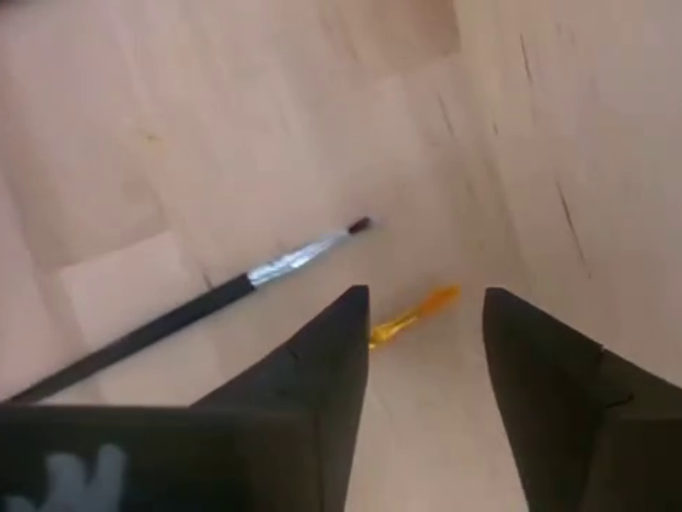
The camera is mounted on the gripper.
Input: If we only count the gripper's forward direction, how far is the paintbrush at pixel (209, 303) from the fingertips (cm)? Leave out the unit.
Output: 2.4
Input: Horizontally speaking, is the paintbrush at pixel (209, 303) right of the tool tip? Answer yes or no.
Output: no
